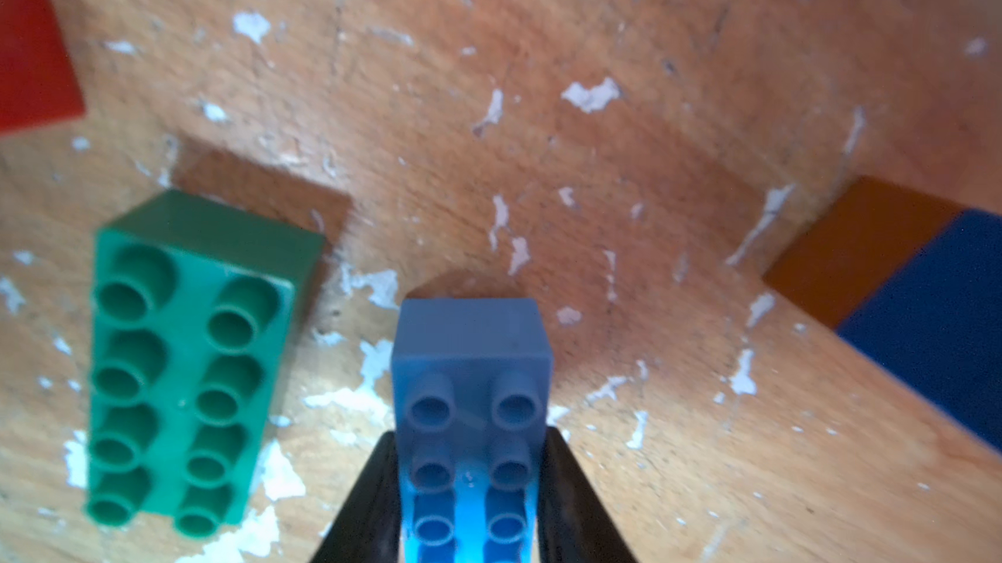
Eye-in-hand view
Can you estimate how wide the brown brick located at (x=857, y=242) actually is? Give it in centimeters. 1.9 centimeters
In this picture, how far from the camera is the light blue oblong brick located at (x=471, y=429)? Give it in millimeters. 80 millimeters
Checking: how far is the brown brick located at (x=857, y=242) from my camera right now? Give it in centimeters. 8.5 centimeters
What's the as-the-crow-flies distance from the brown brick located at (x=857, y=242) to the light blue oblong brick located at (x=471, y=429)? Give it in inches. 3.6 inches
